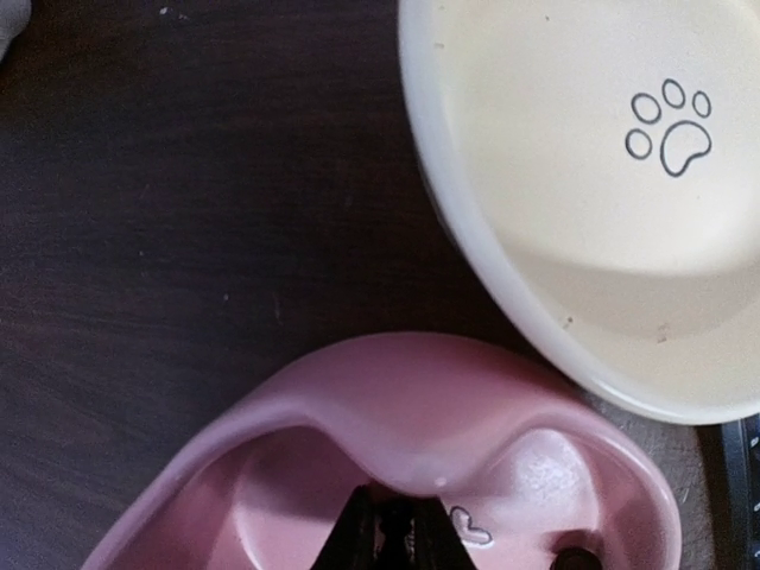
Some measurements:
State whether the pink bowl at (217, 499) appears left or right of the gripper.
=> left
